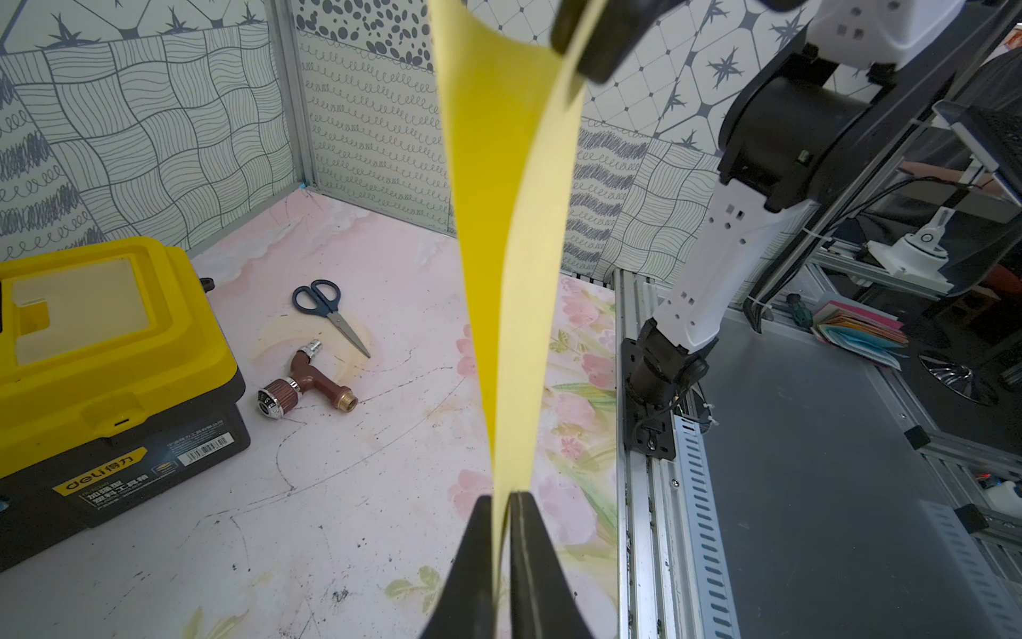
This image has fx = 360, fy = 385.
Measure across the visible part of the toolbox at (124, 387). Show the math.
Real span ≈ 23.3 cm
Opposite edges: (124, 239), (124, 510)
Apparent span = 510 − 239 = 271 px
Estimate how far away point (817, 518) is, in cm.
47.9
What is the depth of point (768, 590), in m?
0.408
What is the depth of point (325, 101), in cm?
73.4
